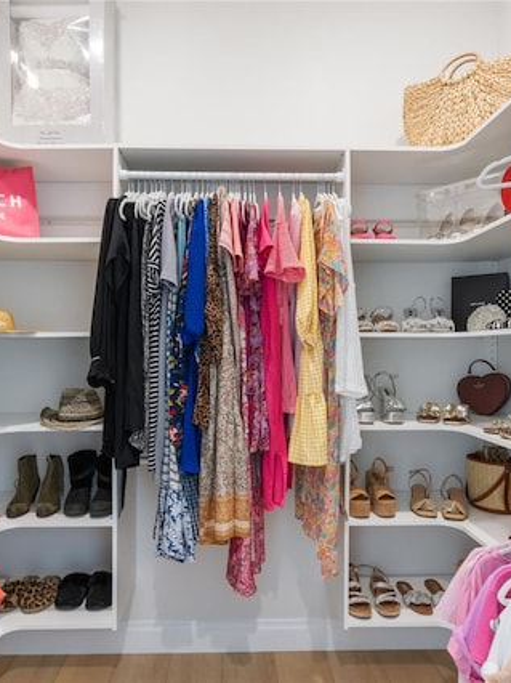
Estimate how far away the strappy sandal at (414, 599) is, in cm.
190.5
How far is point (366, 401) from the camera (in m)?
1.917
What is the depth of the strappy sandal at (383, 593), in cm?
187.9
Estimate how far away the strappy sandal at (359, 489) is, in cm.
185.4
